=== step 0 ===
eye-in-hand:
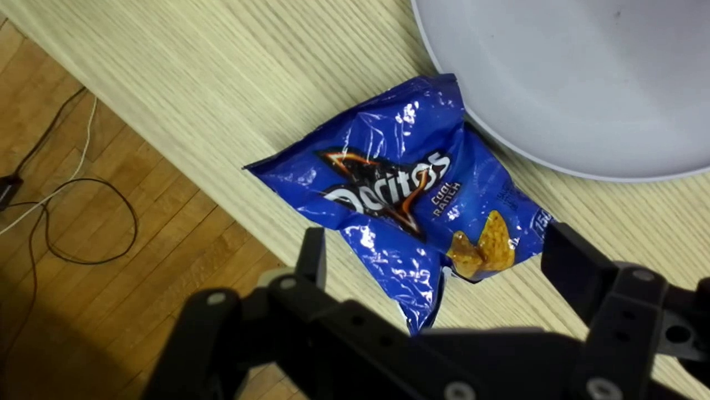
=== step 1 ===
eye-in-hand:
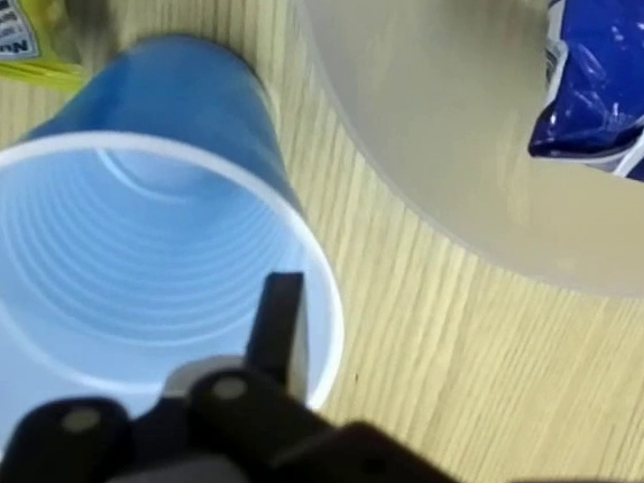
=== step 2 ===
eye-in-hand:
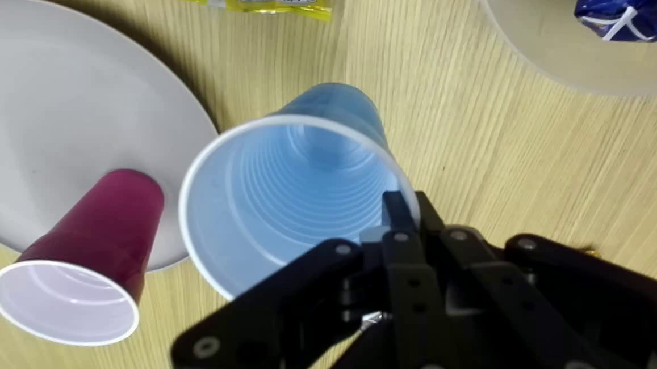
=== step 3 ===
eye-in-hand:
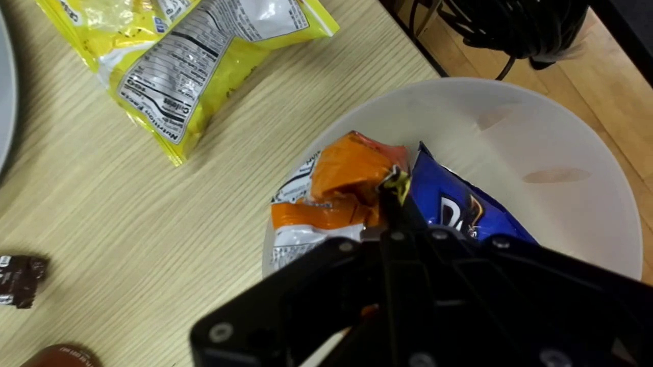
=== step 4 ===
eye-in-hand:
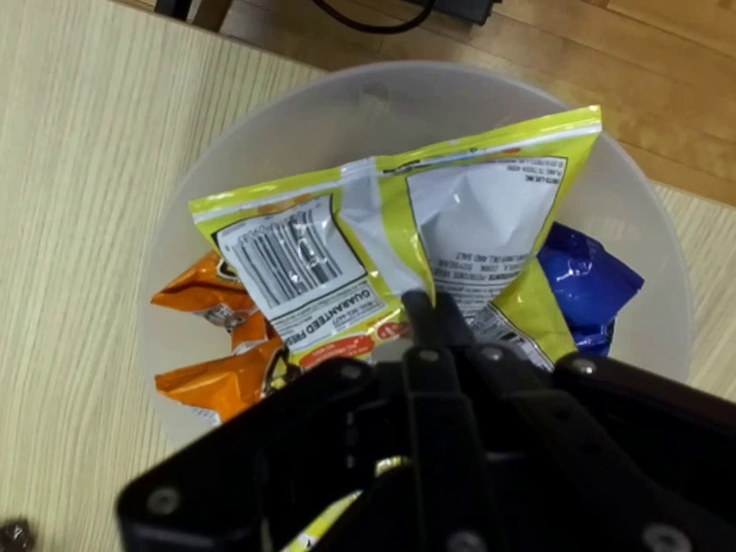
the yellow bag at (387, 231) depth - 160 mm
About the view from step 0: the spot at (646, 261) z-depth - 266 mm
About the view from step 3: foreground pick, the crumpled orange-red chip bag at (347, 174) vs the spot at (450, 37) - the crumpled orange-red chip bag at (347, 174)
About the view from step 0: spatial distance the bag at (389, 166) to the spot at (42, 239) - 1201 mm
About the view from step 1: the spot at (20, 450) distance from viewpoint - 106 mm
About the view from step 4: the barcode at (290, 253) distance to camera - 166 mm
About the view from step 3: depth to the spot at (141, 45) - 219 mm
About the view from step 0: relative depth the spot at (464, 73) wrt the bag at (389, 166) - 32 mm
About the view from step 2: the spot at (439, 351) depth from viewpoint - 75 mm
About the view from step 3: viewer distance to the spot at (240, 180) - 282 mm
